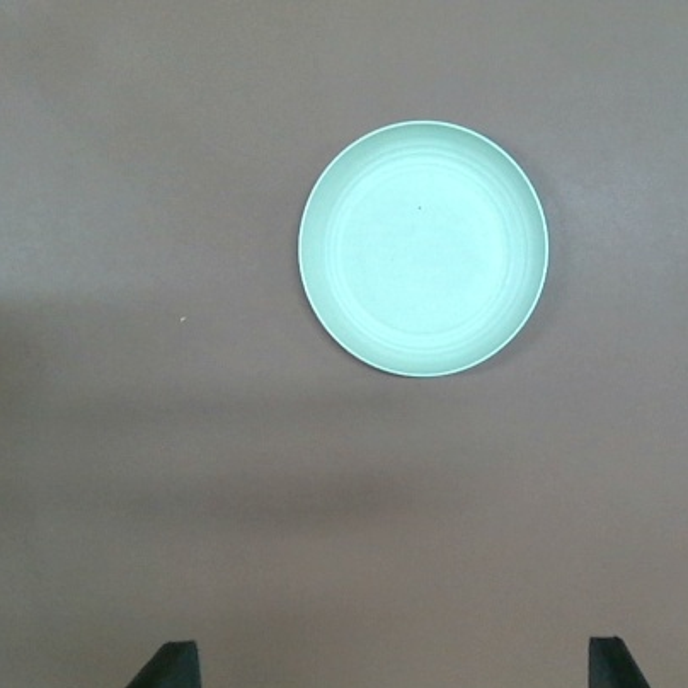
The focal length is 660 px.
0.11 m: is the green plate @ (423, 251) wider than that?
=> yes
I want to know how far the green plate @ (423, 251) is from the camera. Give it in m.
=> Its depth is about 0.610 m.
